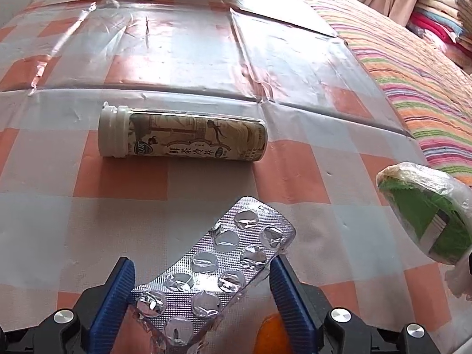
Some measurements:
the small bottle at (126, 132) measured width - 0.027 metres
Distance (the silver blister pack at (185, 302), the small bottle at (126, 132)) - 0.096 metres
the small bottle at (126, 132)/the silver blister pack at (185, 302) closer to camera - The silver blister pack
